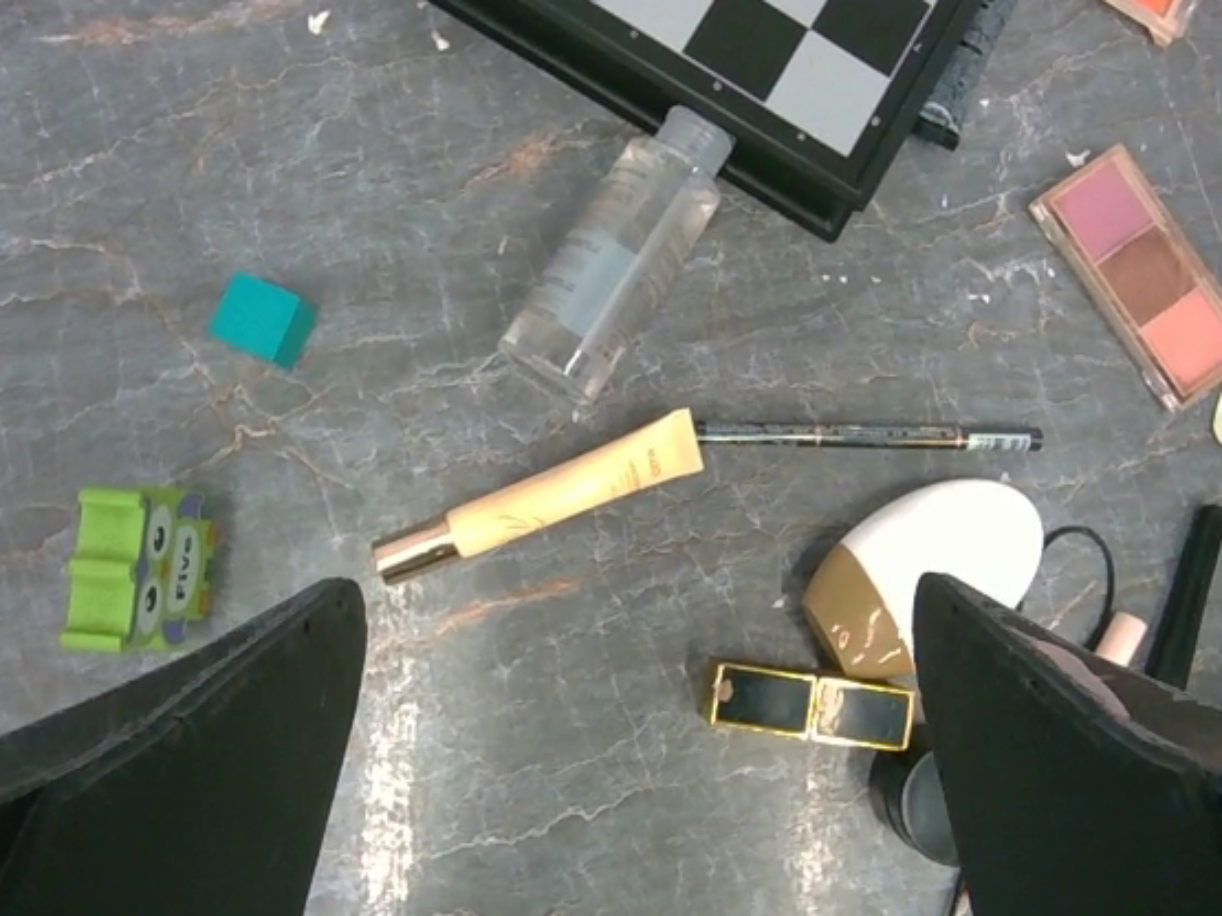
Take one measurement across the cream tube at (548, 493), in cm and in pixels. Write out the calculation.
True size ≈ 12.5 cm
Edges: (374, 558), (694, 439)
Size in pixels = √((694 - 374)² + (558 - 439)²) = 341 px
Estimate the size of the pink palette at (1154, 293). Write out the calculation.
True size ≈ 10.4 cm
Edges: (1075, 175), (1217, 385)
Size in pixels = √((1217 - 1075)² + (385 - 175)²) = 254 px
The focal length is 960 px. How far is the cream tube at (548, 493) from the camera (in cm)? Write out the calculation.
Depth = focal length × true size / size in pixels = 960 × 12.5 / 341 = 35.2 cm
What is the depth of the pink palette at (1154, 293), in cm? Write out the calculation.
Depth = focal length × true size / size in pixels = 960 × 10.4 / 254 = 39.3 cm
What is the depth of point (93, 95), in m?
0.356
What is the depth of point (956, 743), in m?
0.128
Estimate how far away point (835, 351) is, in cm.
38.1
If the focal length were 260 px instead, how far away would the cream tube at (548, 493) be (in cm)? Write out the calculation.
Depth = focal length × true size / size in pixels = 260 × 12.5 / 341 = 9.5 cm
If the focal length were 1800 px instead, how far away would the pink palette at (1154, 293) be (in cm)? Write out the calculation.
Depth = focal length × true size / size in pixels = 1800 × 10.4 / 254 = 73.7 cm
